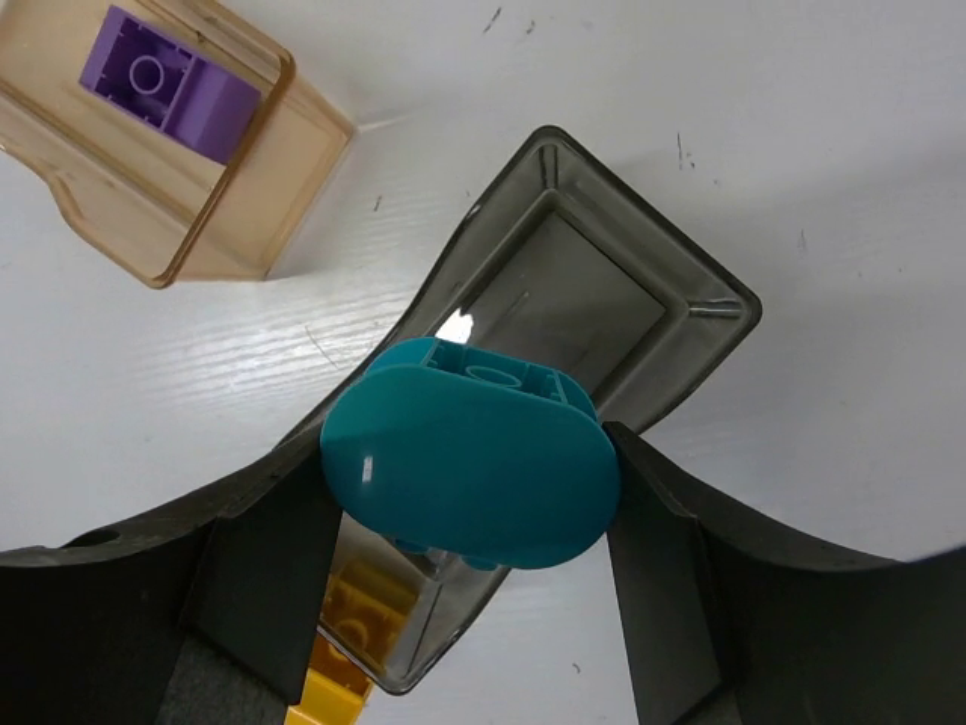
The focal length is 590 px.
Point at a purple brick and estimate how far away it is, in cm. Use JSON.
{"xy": [139, 68], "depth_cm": 21.2}
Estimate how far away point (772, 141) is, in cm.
21.4
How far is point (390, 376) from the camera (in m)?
0.115
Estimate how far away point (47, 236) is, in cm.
24.7
